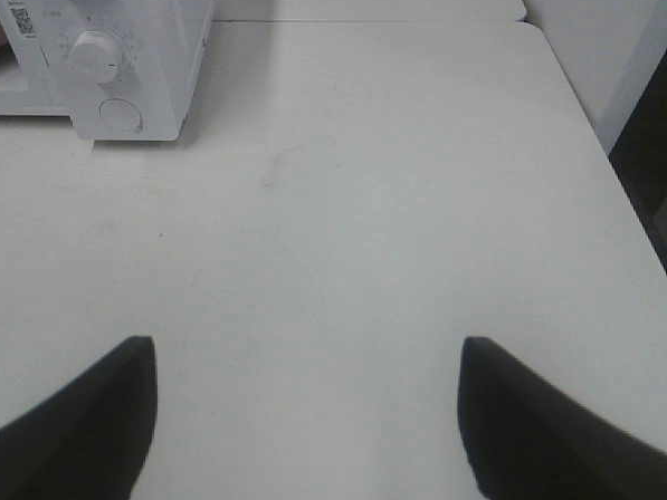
In the camera image, which side of the round white button located at (120, 114), right or left, is the one farther from the gripper?

left

Which way should the camera pan to push the microwave located at (102, 55) further from the centre of the view, left or right?

right

